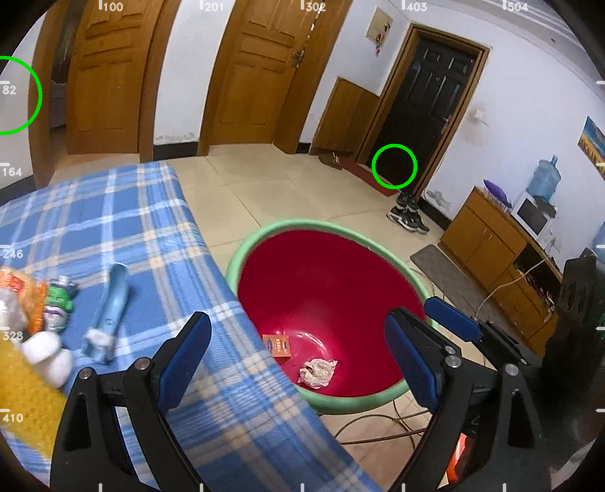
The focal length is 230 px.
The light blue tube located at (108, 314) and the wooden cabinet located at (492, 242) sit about 189.0 centimeters from each other.
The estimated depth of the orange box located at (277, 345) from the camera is 38.2 centimeters.
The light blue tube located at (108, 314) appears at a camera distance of 12.4 centimeters.
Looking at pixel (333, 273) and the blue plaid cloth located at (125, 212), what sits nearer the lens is the blue plaid cloth located at (125, 212).
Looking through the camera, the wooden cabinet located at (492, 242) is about 124.2 centimeters away.
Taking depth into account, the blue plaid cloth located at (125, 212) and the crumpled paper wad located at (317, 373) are 38.6 centimeters apart.
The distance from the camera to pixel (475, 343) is 13.9 centimeters.
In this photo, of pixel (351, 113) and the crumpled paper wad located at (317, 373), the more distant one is pixel (351, 113).
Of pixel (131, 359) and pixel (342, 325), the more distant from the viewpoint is pixel (342, 325).
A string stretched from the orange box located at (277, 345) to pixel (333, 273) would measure 16.0 centimeters.
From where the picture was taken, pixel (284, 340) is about 39.4 centimeters away.
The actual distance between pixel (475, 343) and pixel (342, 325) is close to 28.9 centimeters.
